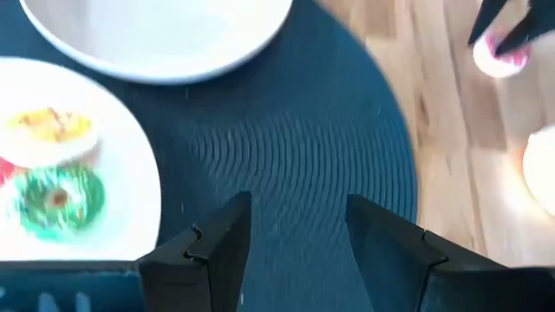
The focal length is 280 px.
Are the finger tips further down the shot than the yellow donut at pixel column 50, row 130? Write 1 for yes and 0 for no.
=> 1.
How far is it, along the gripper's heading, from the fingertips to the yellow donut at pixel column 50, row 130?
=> ~6.8 centimeters.
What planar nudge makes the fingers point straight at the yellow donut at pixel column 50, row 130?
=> Left: 15.0 centimeters and up: 1.4 centimeters.
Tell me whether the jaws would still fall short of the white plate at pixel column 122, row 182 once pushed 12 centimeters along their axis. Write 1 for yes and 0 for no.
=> 0
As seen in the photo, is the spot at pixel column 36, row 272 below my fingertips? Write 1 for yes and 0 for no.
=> 1.
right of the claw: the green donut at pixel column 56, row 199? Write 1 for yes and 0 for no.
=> 0
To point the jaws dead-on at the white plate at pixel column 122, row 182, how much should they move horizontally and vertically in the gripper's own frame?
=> Left: 11.1 centimeters and down: 2.0 centimeters.
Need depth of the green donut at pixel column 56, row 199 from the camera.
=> ~15.9 centimeters.
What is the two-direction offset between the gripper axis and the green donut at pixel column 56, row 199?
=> Left: 13.8 centimeters and down: 2.1 centimeters.
